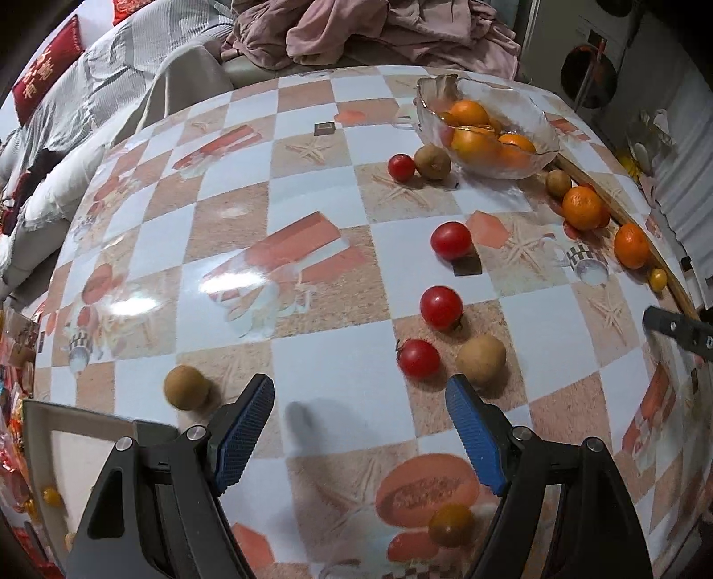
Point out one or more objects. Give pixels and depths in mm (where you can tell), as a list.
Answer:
- brown fruit (481, 361): 115 mm
- grey tray (67, 427)
- red tomato (419, 358): 123 mm
- checkered table (311, 356): 140 mm

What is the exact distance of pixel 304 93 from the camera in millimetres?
253

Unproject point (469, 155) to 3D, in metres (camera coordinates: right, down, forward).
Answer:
(0.079, -0.107, 0.165)

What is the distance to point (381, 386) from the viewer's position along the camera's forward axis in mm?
133

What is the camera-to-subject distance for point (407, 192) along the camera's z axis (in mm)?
182

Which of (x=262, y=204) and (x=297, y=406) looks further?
(x=262, y=204)

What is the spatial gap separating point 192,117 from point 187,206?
20.2 cm

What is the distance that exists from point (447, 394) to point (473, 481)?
0.173 feet

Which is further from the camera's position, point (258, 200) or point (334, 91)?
point (334, 91)

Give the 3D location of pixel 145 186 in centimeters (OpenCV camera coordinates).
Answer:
(-23.1, -12.8, 21.1)

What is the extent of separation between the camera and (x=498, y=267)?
0.157 meters

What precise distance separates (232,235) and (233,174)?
71 millimetres

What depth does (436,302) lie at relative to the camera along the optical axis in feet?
0.429

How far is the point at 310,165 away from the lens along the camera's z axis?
0.649ft

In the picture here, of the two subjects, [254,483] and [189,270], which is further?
[189,270]

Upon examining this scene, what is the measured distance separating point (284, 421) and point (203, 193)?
0.634 feet

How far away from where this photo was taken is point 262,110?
0.245 metres

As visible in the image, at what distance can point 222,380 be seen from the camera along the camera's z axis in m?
0.135
